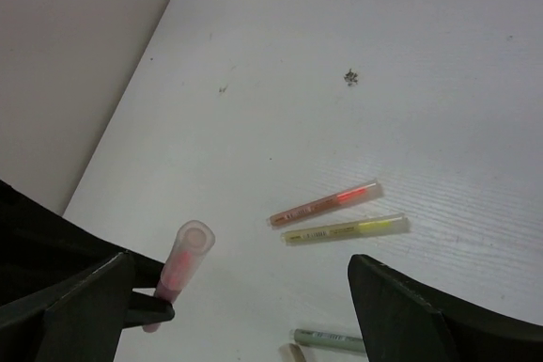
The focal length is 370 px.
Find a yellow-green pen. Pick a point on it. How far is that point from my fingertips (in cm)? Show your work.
Where the fingertips would meet: at (239, 262), depth: about 14.9 cm
Yellow-green pen: at (395, 223), depth: about 31.3 cm
Ahead = object depth - fingertip depth = 31.3 - 14.9 = 16.4 cm
Right of the fingertips: about 13.3 cm
Down from the fingertips: about -0.9 cm
Straight-line distance = sqrt(ahead^2 + right^2 + down^2) = sqrt(16.4^2 + 13.3^2 + (-0.9)^2) = 21.1 cm
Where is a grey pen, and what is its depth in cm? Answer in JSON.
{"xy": [303, 338], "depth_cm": 32.5}
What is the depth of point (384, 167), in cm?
33.7
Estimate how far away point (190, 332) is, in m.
0.41
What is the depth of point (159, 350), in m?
0.43
